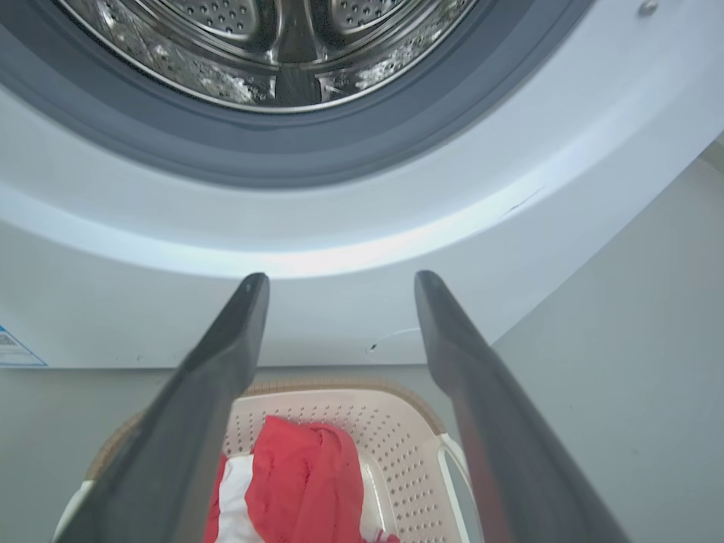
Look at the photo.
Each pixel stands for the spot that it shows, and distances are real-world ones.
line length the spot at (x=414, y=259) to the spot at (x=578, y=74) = 16.5 cm
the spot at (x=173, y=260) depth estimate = 28.7 cm
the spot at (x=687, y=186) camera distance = 105.7 cm
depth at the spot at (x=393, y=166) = 25.2 cm
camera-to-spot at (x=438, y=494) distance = 33.6 cm
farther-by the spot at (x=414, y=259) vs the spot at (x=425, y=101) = 7.6 cm
